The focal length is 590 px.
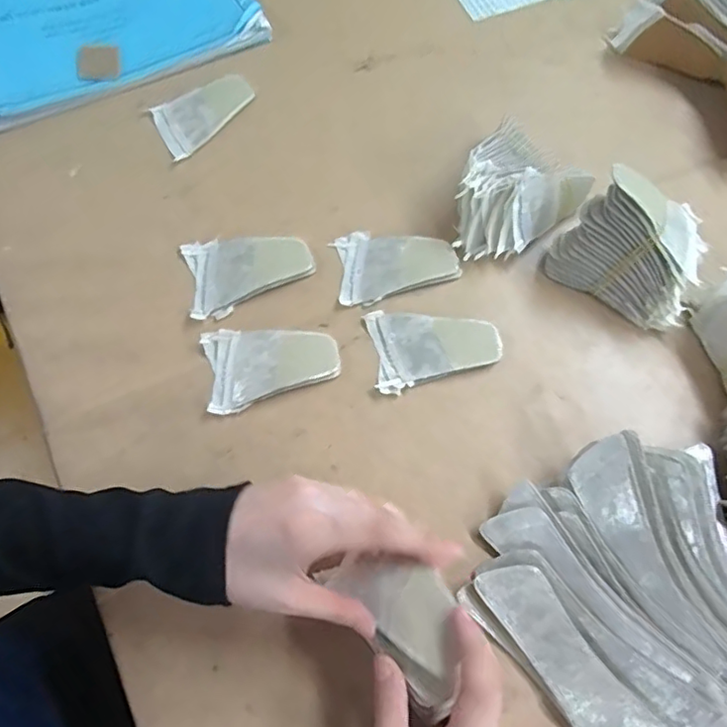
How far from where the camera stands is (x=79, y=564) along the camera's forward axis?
311 mm

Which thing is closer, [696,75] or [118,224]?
[118,224]

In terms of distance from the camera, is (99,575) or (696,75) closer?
(99,575)

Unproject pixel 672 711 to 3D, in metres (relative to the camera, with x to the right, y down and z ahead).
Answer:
(0.180, 0.203, 0.343)

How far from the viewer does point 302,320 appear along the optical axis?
452 mm

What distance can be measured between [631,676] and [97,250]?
475mm

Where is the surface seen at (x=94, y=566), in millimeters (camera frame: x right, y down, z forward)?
(-143, 108, 313)

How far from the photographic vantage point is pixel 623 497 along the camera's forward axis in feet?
1.23

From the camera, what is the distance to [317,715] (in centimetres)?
35.7

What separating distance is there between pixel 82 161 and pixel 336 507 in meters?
0.37

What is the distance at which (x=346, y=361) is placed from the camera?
0.44 metres

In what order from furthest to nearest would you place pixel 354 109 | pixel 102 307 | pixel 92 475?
1. pixel 354 109
2. pixel 102 307
3. pixel 92 475

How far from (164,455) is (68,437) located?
0.225 ft

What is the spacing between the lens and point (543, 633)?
0.36 metres

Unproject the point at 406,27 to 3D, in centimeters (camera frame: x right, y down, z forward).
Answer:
(4.1, -31.7, 55.5)

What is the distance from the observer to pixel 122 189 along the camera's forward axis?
0.48 meters

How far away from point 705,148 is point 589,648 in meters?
0.44

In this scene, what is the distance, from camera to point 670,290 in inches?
17.01

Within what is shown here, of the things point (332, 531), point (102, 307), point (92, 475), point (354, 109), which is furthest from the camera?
point (354, 109)

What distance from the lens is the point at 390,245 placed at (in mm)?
468

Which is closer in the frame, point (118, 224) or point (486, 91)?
point (118, 224)

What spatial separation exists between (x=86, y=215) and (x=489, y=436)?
361 mm
